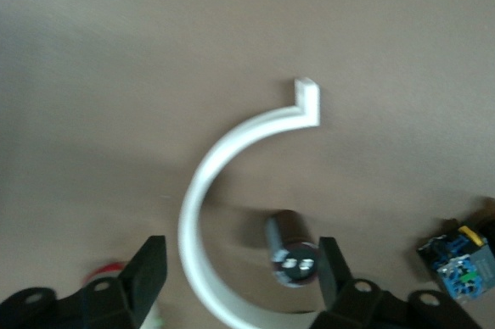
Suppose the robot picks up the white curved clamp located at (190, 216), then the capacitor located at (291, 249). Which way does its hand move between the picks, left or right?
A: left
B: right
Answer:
B
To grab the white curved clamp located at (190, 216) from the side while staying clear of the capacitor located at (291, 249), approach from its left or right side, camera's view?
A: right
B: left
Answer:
B
